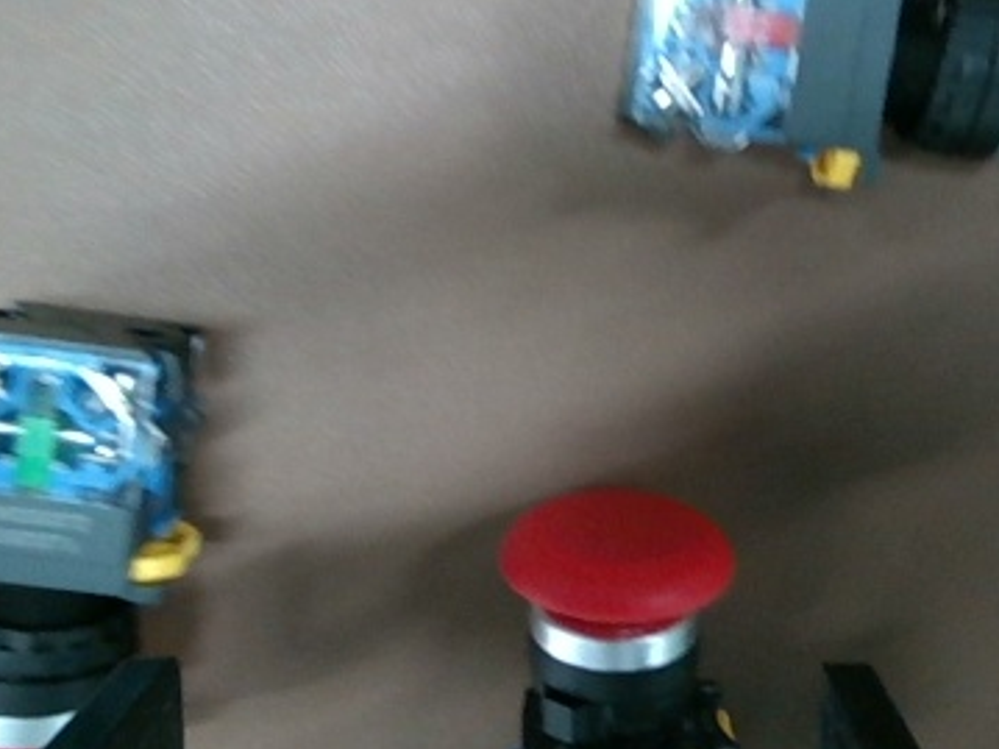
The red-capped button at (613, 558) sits 1.0 in from the gripper's fingertips.
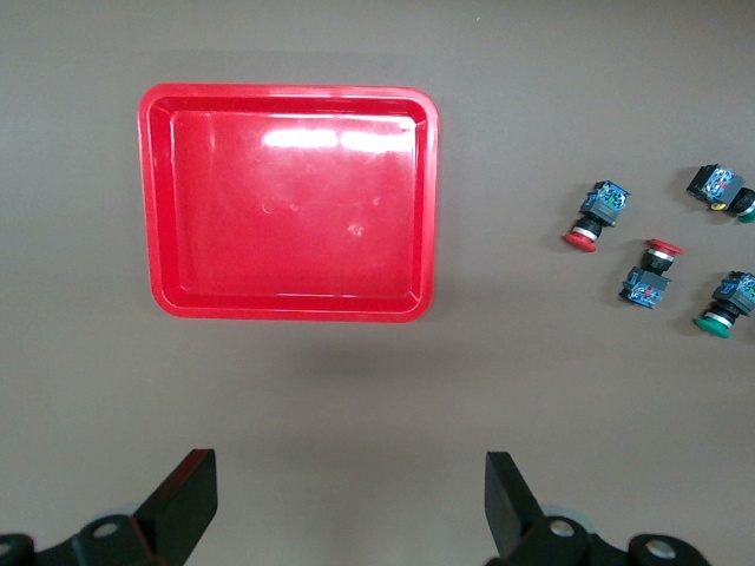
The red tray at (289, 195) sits 16.8 in from the gripper's fingertips.
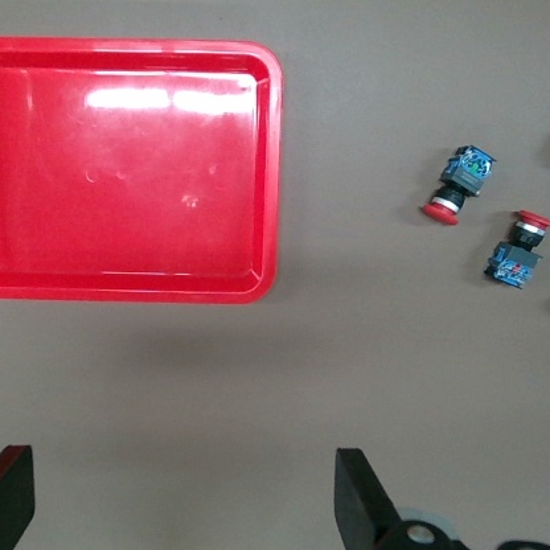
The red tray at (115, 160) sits 16.9 in from the gripper's fingertips.
